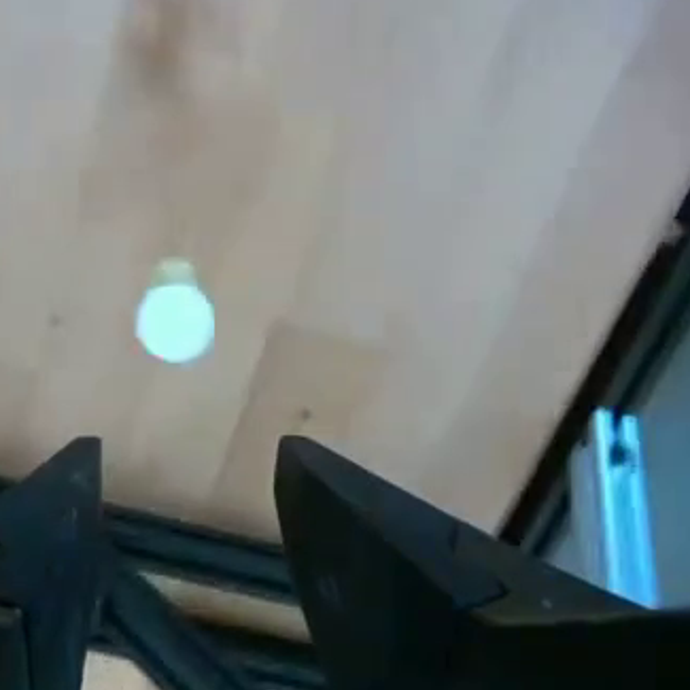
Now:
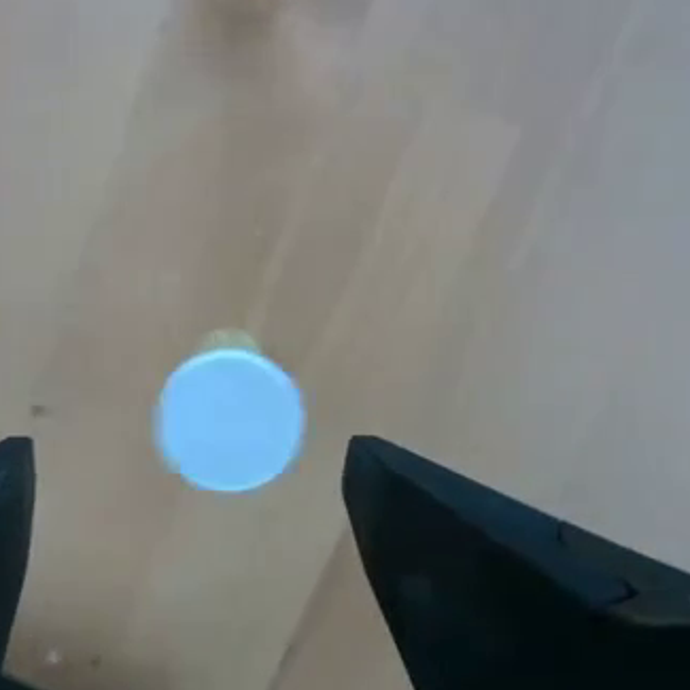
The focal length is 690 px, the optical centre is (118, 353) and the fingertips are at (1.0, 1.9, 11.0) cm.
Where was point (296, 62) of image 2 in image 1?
[199, 83]
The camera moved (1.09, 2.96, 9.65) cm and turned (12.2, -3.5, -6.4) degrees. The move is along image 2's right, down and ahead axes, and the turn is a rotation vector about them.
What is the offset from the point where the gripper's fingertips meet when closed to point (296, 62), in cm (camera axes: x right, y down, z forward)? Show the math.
In image 1: (199, 83)
Lens distortion: small
Corrected for the turn = (199, 83) rotated by (-12.2, 3.5, 6.4) degrees = (257, 252)
Disparity in y = 252 - 62 = 190 px
Pixels from centre = 252 - 353 = -101 px
Depth = (focal length * move down - pixels from centre * move ahead) / disparity = (690 * 2.96 - (-101) * 9.65) / 190 = (2042.4 - (-974.65)) / 190 = 3017.05 / 190 = 15.9 cm
Right of the camera = (x - centre x) * depth / focal length = (296 - 118) * 15.9 / 690 = 4.1 cm
Down from the camera = (y - centre y) * depth / focal length = (62 - 353) * 15.9 / 690 = -6.7 cm
Offset = (right, down, depth) - fingertips = (4.1, -6.7, 15.9) - (1.0, 1.9, 11.0) = (3.1, -8.6, 4.9) cm
If I closed now, would that point be between the fingertips? no
